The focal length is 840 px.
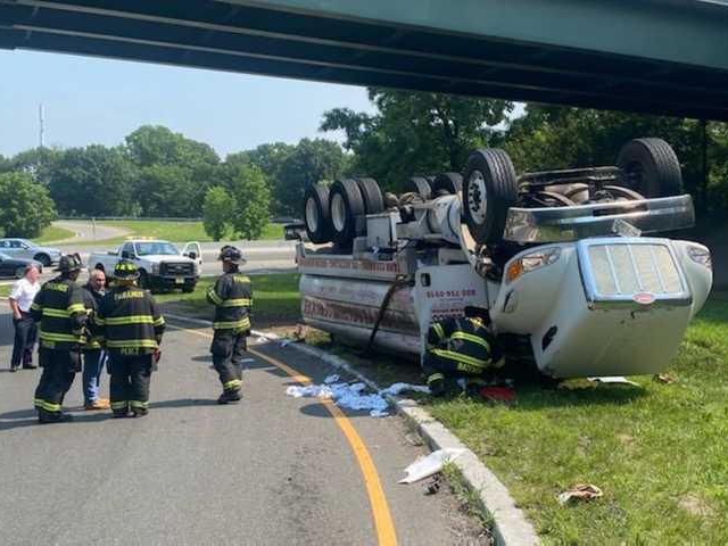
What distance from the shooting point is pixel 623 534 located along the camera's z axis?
4.80 meters

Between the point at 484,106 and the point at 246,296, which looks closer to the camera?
the point at 246,296

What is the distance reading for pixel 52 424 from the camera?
863cm

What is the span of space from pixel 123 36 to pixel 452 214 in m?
10.4

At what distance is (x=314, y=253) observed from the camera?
13793mm

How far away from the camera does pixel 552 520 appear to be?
5094 millimetres

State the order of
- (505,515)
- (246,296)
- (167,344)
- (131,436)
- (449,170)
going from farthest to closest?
1. (449,170)
2. (167,344)
3. (246,296)
4. (131,436)
5. (505,515)

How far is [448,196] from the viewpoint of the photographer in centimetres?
1093

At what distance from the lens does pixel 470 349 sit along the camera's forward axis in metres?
8.81

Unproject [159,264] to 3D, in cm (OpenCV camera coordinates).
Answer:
(-667, -28, 2729)

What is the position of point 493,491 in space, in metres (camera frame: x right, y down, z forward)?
(0.88, 1.49, 5.70)

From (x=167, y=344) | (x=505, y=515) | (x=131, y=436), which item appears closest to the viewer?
(x=505, y=515)

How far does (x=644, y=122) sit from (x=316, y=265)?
22.3 meters

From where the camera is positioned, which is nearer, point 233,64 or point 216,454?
point 216,454

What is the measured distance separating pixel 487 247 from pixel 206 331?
9467 mm

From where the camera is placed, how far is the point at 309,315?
1394 centimetres

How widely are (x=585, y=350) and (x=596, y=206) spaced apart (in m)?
1.54

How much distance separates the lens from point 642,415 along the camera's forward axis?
7.68 m

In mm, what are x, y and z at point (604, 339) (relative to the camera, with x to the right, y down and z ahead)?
(2338, 647, 8188)

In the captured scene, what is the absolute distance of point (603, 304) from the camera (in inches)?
313

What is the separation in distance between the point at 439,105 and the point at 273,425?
2586 centimetres

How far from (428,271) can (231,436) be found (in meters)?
3.15
